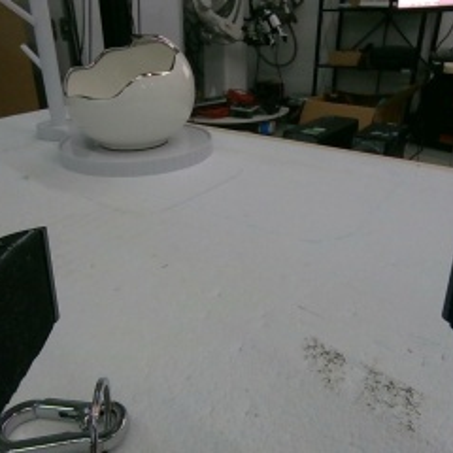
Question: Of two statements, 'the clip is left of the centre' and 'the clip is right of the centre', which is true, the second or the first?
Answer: the first

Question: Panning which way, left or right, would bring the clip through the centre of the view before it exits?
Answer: left

